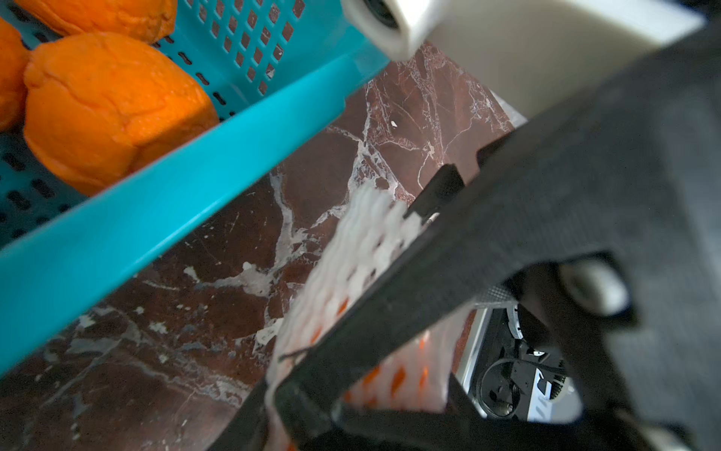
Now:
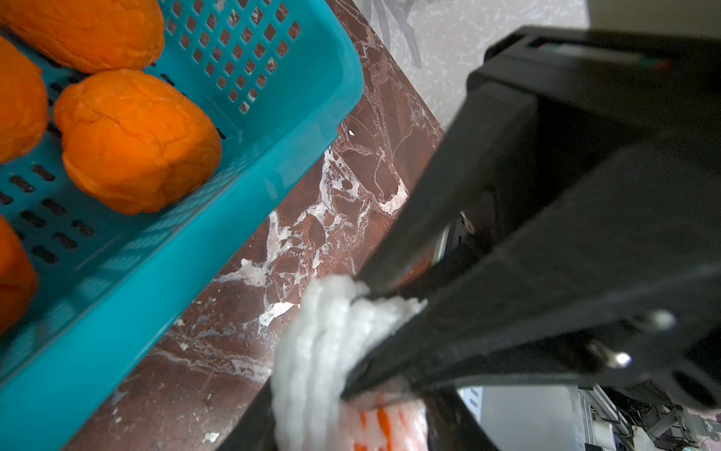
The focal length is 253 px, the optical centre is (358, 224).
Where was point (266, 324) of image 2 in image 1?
[264, 342]
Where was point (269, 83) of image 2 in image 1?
[286, 55]
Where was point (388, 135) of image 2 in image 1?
[441, 129]
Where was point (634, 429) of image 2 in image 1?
out of view
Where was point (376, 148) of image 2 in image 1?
[424, 143]
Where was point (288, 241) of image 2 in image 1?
[303, 246]
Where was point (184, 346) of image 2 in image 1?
[163, 358]
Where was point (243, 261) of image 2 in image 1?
[246, 264]
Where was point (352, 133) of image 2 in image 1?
[394, 124]
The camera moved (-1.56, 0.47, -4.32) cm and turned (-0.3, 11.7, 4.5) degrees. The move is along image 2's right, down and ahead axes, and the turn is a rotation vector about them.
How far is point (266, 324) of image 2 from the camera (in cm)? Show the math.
Match in image 1: (264, 342)
Lens distortion: small, but non-square pixels can throw off triangulation
Depth ≈ 18.5 cm
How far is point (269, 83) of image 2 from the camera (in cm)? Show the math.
Match in image 1: (286, 55)
Lens distortion: small, but non-square pixels can throw off triangulation
Depth ≈ 17.6 cm
